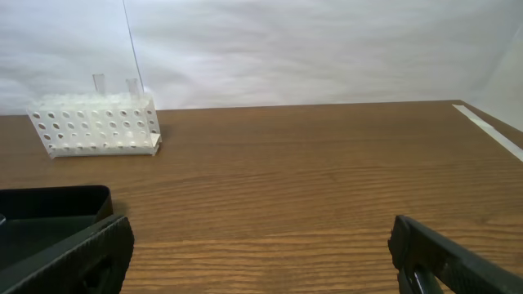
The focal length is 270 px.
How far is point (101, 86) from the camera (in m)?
0.576
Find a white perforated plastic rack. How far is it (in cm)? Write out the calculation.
Position in the image: (90, 125)
Endpoints: (31, 118), (155, 114)
Size in pixels = sqrt((155 - 31)^2 + (118 - 114)^2) = 124 px
Physical size: about 18.4 cm
Depth = focal length * physical size / size in pixels = 270 * 18.4 / 124 = 40.1 cm
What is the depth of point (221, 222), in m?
0.328
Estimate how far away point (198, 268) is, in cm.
27.5
